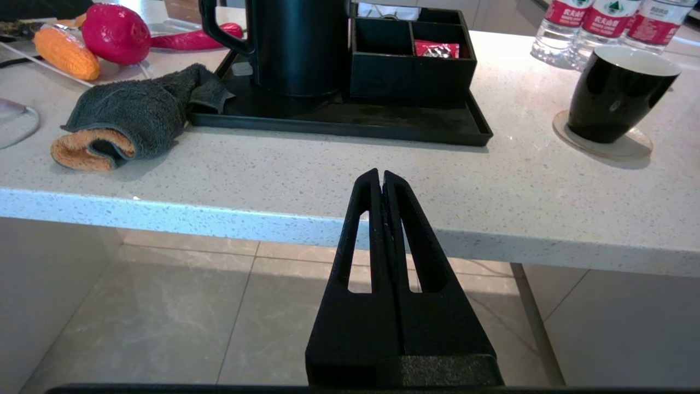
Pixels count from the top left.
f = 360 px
Which object has less sideways clearance from the picture's left border, the matte black kettle seen at 295,45 or the black cup seen at 628,77?
(A) the matte black kettle
(B) the black cup

A

To decrease the gap between the black cup seen at 628,77 and the matte black kettle seen at 295,45 by moving only the black cup seen at 628,77, do I sweep it left or right in the image?
(A) right
(B) left

B

Is the pale round coaster seen at 633,146's pixel x-coordinate less than half the image width?
(A) no
(B) yes

A

